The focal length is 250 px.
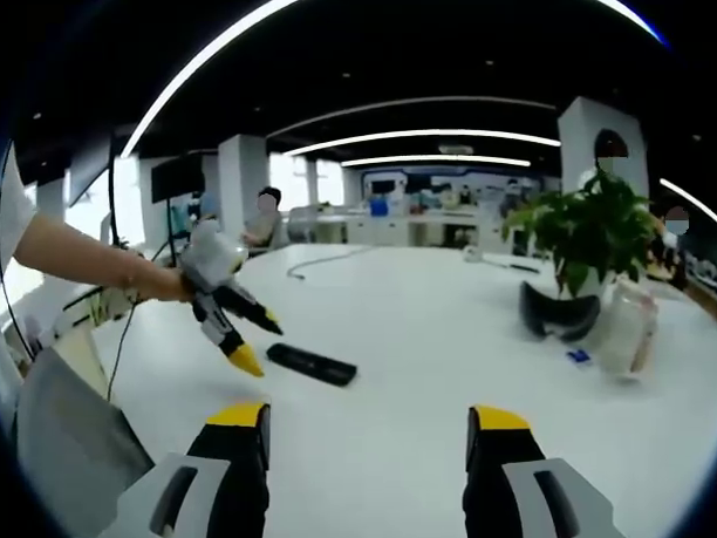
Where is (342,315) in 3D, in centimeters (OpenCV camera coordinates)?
(-3.3, 9.7, 51.0)

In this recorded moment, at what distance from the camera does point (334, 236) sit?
135.86 inches

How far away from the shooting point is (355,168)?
5.608m

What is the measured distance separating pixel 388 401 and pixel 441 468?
0.112 metres

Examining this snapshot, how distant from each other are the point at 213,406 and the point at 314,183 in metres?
5.766

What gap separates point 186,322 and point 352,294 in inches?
16.91

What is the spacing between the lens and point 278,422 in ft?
0.780

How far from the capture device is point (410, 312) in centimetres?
50.6

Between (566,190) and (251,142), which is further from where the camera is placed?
(251,142)

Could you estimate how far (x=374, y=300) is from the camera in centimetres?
57.5

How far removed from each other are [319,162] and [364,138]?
4.171 ft

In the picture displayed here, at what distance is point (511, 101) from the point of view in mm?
2328

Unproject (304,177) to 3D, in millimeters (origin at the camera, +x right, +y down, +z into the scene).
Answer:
(-1300, -2197, 5569)

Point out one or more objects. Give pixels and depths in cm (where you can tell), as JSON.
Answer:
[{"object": "remote", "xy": [312, 365], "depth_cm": 33.0}, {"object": "tabletop", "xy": [458, 338], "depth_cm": 39.4}, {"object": "clear container", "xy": [619, 326]}]

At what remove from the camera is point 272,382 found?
30.9cm

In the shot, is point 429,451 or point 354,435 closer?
point 429,451

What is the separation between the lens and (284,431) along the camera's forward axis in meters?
0.225

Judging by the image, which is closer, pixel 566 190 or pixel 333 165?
pixel 566 190
